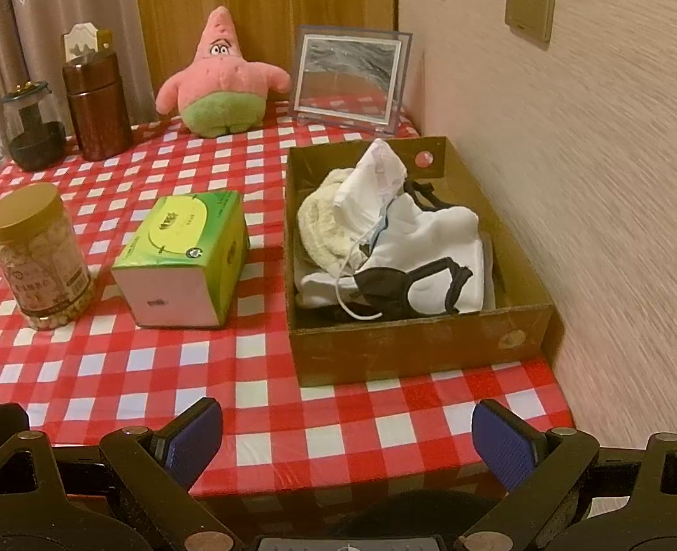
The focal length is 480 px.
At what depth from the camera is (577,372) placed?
0.345 metres

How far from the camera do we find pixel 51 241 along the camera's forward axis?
42.1cm

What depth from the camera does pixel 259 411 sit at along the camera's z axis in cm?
36.8

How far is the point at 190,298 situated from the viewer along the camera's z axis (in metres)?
0.419

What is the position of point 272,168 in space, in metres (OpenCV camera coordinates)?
(-0.099, -0.162, 0.702)

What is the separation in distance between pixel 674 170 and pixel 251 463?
34.3 cm

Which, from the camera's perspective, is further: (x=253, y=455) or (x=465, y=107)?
(x=465, y=107)

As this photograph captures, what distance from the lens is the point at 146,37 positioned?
804 mm

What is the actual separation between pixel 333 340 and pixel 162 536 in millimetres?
294

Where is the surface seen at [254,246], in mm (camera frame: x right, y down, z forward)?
(-98, -34, 546)

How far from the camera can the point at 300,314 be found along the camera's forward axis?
0.432 m

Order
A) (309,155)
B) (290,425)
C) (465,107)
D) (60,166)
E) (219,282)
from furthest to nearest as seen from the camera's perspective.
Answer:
(60,166) > (309,155) > (465,107) > (219,282) > (290,425)

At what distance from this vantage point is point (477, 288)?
0.403 m

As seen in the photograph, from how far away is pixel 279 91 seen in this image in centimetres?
82.6

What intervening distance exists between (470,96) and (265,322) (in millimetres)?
359

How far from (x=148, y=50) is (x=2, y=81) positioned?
1.198 m

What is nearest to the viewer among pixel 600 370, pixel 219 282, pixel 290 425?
pixel 600 370

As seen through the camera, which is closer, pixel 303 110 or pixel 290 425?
pixel 290 425

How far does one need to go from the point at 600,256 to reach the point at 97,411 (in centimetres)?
42.8

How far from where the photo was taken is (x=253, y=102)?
78.7cm

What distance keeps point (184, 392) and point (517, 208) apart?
0.356 meters

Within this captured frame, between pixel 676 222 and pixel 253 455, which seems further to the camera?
pixel 253 455

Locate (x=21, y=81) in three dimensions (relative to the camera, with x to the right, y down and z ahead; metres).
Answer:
(-1.283, -0.797, 1.497)
